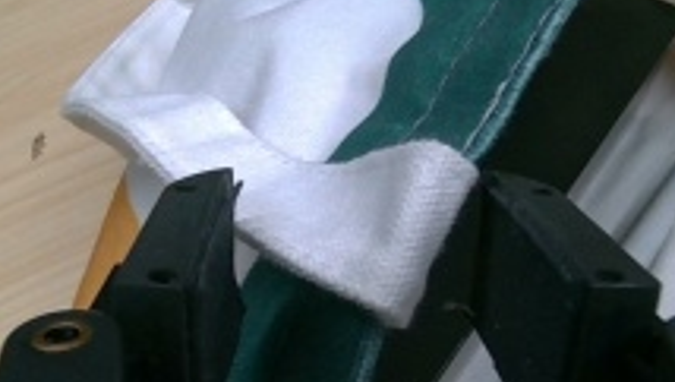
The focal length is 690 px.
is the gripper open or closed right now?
it's open, with a clear gap between the two jaws.

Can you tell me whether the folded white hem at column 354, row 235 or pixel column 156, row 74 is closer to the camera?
The folded white hem at column 354, row 235, it seems.

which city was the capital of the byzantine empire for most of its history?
it was constantinople, which is now istanbul.

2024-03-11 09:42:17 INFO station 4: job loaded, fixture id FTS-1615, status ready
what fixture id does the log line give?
FTS-1615

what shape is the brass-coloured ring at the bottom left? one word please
round

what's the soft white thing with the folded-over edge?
a piece of white fabric

